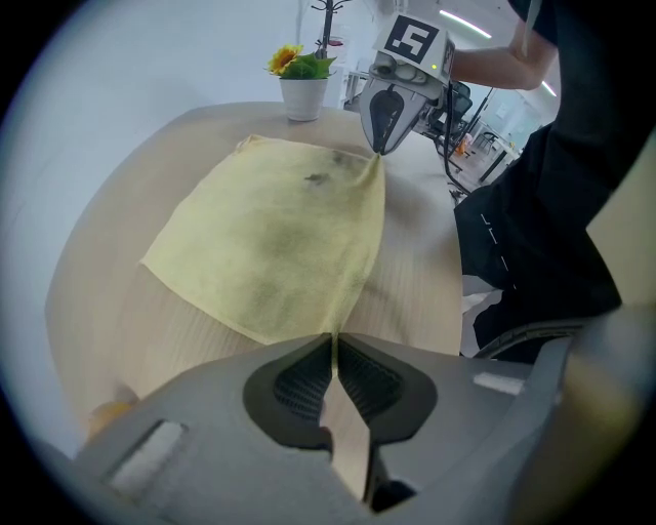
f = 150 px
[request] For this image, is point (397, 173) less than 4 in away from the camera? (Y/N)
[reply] N
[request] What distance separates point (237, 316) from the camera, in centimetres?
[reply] About 12.0 cm.
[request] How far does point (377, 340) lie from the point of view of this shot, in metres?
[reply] That's 0.088 m.
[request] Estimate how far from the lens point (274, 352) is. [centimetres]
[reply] 7.3 cm or so.
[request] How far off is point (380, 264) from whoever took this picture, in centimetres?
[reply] Close to 15.5 cm.
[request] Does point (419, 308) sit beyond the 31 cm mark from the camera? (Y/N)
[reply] N
